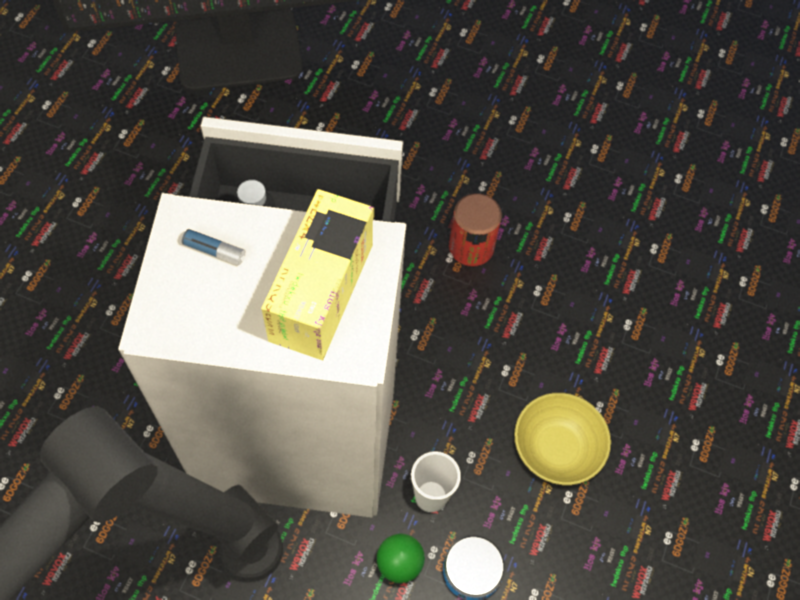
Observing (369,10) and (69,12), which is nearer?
(69,12)

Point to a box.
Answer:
(319,275)

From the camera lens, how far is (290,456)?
1.214 meters

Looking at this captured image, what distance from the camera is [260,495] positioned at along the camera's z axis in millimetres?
1395

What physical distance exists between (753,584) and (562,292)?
20.44 inches

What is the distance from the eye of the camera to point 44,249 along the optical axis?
160.7 centimetres

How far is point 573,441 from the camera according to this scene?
1484mm

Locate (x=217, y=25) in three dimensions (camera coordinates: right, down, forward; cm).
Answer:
(-33.6, -50.5, 181.8)

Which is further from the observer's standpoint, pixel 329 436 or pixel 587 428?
pixel 587 428

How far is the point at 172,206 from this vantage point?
1.057 meters

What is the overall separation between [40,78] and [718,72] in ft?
4.032

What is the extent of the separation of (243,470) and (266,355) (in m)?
0.361

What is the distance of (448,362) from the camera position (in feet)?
5.053

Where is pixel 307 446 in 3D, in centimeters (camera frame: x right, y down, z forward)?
(-10.9, 17.3, 117.0)

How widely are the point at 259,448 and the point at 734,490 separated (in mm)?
723

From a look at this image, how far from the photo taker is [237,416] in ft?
3.626

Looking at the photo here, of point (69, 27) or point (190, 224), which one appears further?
point (69, 27)

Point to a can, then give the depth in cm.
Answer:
(473, 568), 136.4 cm

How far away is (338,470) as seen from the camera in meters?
1.241
